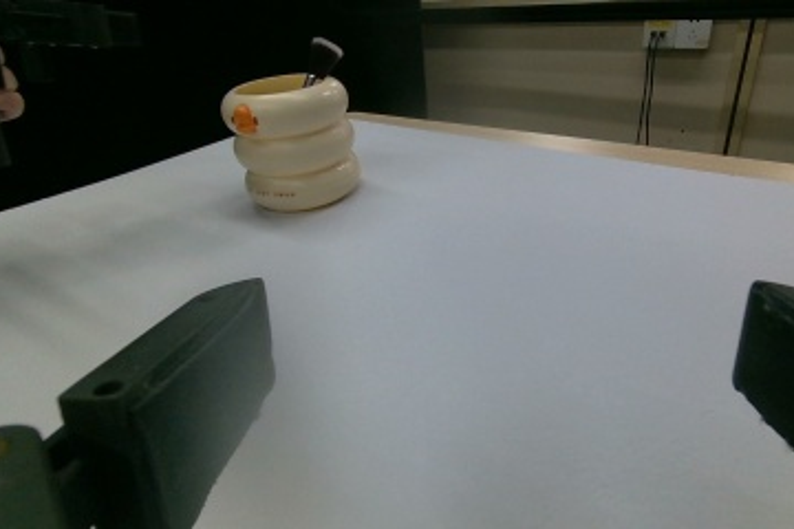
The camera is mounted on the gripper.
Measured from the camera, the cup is 0.378 m away.
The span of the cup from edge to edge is 0.098 m.
